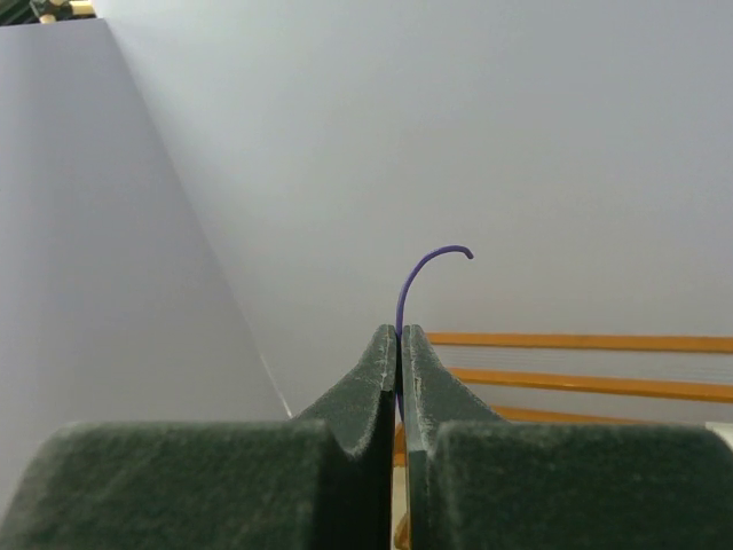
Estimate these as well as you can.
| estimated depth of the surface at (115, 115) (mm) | 914 |
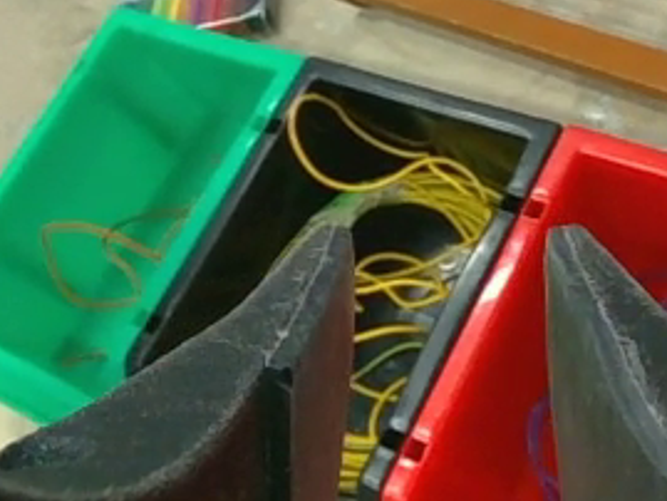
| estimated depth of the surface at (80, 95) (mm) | 504 |
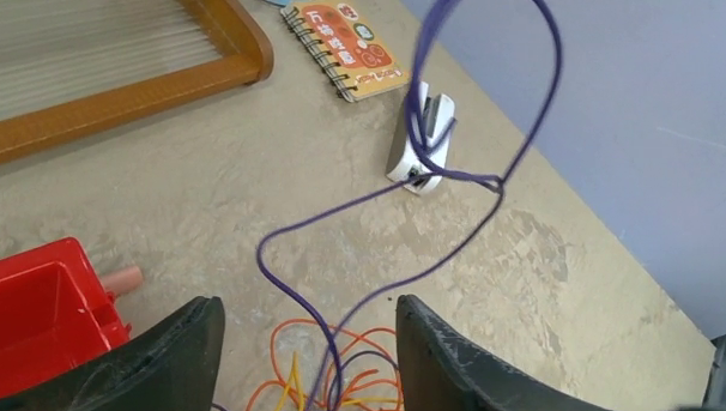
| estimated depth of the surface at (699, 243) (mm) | 526 |
